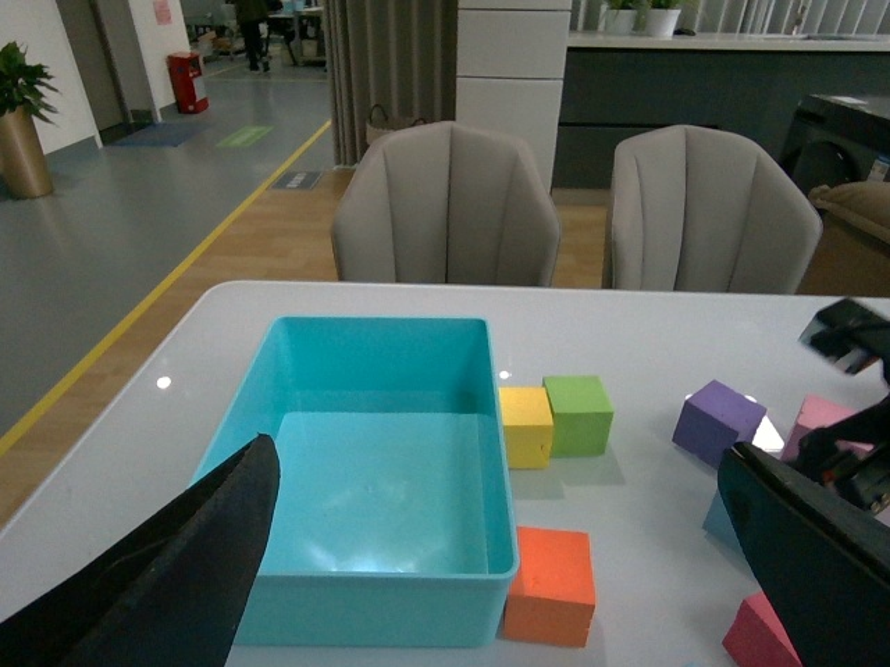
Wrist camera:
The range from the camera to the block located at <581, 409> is 543mm.
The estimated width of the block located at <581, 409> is 59mm.
